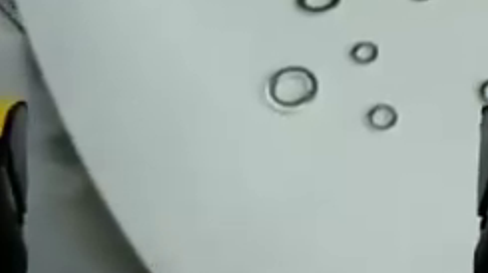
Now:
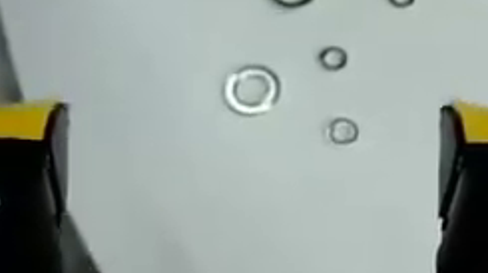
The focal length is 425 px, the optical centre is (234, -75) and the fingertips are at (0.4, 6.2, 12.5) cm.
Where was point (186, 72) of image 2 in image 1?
[225, 79]
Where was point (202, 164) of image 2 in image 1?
[248, 161]
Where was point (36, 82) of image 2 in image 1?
[73, 104]
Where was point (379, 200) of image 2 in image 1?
[422, 177]
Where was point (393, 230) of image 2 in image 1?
[431, 206]
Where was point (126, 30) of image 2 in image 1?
[161, 47]
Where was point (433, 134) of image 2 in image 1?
[473, 131]
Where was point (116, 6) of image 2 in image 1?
[149, 26]
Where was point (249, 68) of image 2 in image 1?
[286, 70]
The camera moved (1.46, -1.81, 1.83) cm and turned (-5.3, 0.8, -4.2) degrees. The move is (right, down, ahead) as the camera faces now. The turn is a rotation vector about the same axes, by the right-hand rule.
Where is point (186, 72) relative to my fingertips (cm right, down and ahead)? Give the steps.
In image 1: (225, 79)
Lens distortion: small
Without the rotation = (225, 79) rotated by (5.3, -0.8, 4.2) degrees = (210, 35)
Disparity in y = 35 − 72 = -37 px
Pixels from centre = 35 − (-75) = 110 px
Depth = (focal length × move down − pixels from centre × move ahead) ÷ disparity = (425 × (-1.81) − 110 × 1.83) ÷ (-37) = (-769.25 − 201.3) ÷ (-37) = -970.55 ÷ (-37) = 26.2 cm
Right of the camera ≈ -3.1 cm
Down from the camera ≈ 9.5 cm
Offset = (right, down, depth) − fingertips = (-3.1, 9.5, 26.2) − (0.4, 6.2, 12.5) = (-3.5, 3.3, 13.7) cm
Would the fingertips close on that exact spot? no
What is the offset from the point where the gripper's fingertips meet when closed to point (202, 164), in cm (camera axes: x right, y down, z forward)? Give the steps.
In image 1: (248, 161)
Lens distortion: large, but it has little effect on this depth
Without the rotation = (248, 161) rotated by (5.3, -0.8, 4.2) degrees = (226, 112)
Disparity in y = 112 − 164 = -52 px
Pixels from centre = 112 − (-75) = 187 px
Depth = (focal length × move down − pixels from centre × move ahead) ÷ disparity = (425 × (-1.81) − 187 × 1.83) ÷ (-52) = (-769.25 − 342.21) ÷ (-52) = -1111.46 ÷ (-52) = 21.4 cm
Right of the camera ≈ -1.8 cm
Down from the camera ≈ 13.6 cm
Offset = (right, down, depth) − fingertips = (-1.8, 13.6, 21.4) − (0.4, 6.2, 12.5) = (-2.2, 7.4, 8.9) cm
Would the fingertips close on that exact spot? no
